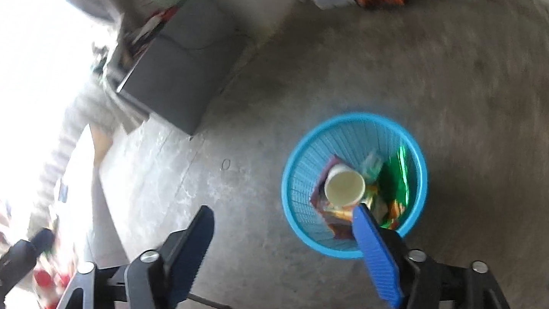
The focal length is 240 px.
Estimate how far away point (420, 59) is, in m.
0.599
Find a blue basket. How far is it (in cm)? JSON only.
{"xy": [351, 136], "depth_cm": 44.0}
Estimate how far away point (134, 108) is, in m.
0.798
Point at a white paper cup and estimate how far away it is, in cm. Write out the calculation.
Pixel: (345, 184)
Opposite edges: (332, 204), (354, 170)
Size in pixels = √((354 − 332)² + (204 − 170)²) = 40 px
Physical size ≈ 6.7 cm
Distance = focal length × physical size ÷ size in pixels = 240 × 6.7 ÷ 40 = 40.2 cm
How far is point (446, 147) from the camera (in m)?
0.477
